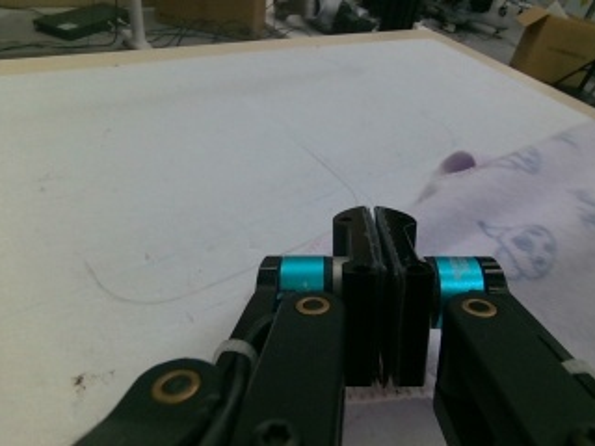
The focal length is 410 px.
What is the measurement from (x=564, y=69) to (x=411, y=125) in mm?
2643

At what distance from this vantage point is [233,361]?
6.5cm

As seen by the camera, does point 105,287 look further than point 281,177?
No

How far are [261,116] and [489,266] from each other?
9.57 inches

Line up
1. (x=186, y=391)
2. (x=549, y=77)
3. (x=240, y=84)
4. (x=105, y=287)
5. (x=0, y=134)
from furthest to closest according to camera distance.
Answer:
(x=549, y=77)
(x=240, y=84)
(x=0, y=134)
(x=105, y=287)
(x=186, y=391)

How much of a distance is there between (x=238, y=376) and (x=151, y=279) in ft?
0.42

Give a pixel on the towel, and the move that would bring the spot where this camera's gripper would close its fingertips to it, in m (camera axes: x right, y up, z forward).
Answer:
(586, 242), offset (0.087, 0.000, 0.027)

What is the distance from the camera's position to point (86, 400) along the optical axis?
0.14m

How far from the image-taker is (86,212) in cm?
20.5

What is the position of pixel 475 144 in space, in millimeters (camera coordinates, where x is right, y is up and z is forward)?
(144, 64, 315)

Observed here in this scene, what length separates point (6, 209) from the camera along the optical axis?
0.20 metres

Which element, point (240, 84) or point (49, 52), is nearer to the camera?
point (240, 84)

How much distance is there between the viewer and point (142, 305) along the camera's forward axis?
0.17 m

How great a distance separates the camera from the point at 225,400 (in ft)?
0.19

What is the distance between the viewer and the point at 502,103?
391mm

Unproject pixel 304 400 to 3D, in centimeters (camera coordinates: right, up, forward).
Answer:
(0.1, -2.3, 5.3)

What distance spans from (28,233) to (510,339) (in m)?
0.20

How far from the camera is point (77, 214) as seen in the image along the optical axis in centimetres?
20.3
